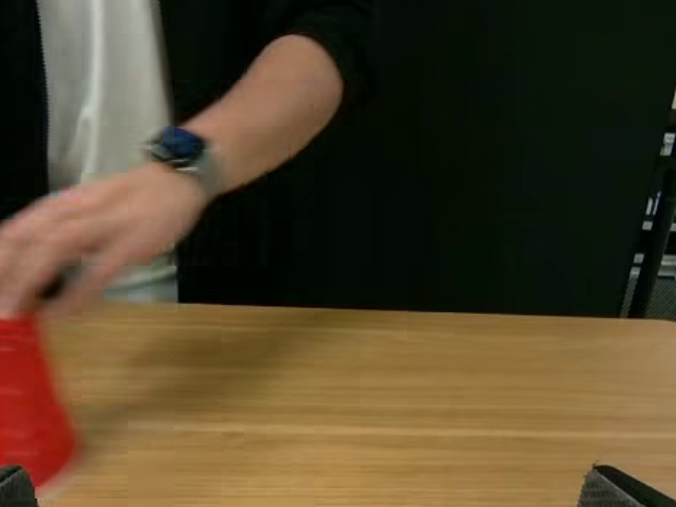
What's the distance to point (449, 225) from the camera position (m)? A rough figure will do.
0.94m.
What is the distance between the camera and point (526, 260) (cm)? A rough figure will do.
99cm.
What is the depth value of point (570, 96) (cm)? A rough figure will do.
90cm.
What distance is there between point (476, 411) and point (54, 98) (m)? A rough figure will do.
0.53m.
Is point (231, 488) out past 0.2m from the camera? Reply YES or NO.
YES.
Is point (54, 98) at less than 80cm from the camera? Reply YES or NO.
YES.
